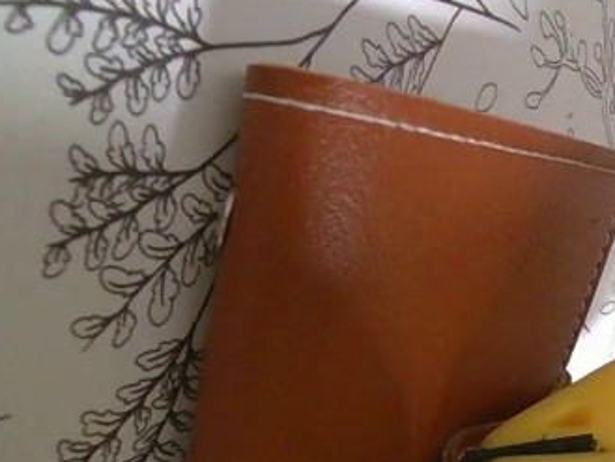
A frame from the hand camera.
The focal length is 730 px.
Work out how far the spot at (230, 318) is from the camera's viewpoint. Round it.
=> 0.08 metres.
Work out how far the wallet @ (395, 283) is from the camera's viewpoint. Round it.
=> 0.08 metres.
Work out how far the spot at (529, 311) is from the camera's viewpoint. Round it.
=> 0.10 metres.
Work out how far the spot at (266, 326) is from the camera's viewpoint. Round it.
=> 0.08 metres.
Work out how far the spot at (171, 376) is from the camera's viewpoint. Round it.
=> 0.08 metres.
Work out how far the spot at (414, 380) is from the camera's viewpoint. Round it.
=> 0.09 metres.
